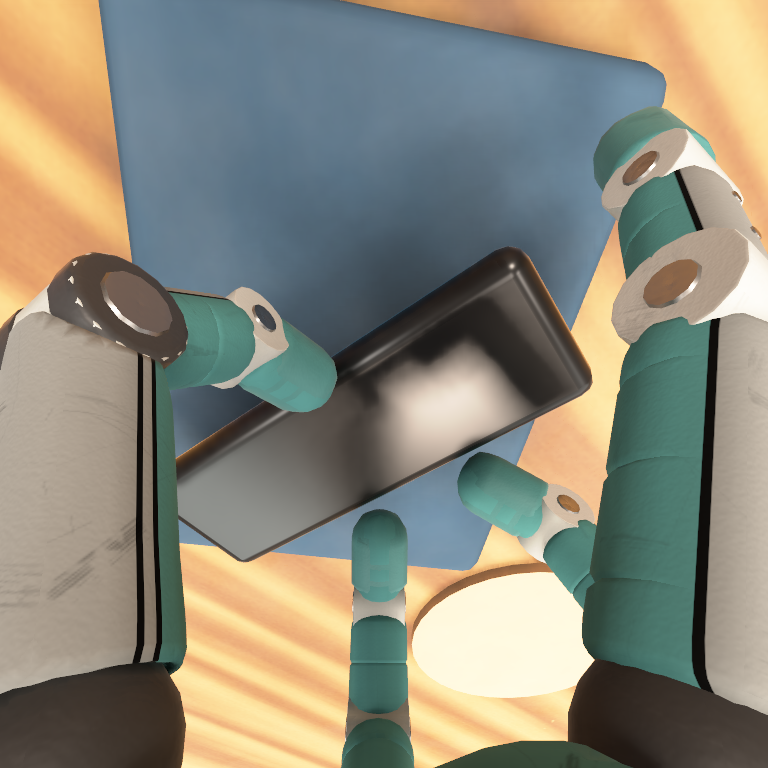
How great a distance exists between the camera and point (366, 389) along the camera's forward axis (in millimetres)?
125

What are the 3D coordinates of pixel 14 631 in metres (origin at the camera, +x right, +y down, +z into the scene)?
(-0.029, 0.020, 0.036)

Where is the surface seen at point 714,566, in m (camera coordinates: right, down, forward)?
(0.028, 0.016, 0.039)

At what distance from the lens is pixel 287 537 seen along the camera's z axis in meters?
0.159

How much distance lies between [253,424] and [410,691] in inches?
11.65

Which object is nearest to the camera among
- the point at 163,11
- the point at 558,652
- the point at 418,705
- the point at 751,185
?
the point at 163,11

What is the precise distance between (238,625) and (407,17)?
31.5 centimetres

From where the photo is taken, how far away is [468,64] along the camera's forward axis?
11.6 cm

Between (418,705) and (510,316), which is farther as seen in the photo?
(418,705)

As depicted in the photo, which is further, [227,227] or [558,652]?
[558,652]

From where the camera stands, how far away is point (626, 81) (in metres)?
0.119

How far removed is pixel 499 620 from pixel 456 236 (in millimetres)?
234

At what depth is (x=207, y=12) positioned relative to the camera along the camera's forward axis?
111 mm

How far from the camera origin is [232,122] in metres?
0.123

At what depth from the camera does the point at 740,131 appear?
14.7cm

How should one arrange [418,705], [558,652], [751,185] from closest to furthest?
[751,185] < [558,652] < [418,705]

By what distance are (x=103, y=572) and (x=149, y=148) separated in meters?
0.124

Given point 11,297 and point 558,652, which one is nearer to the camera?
point 11,297

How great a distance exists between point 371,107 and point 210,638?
1.032ft

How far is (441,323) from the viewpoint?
4.48 inches

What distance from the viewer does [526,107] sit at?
0.121m

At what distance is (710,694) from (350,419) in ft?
0.334

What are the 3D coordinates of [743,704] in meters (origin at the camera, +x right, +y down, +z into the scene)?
(0.028, 0.025, 0.035)
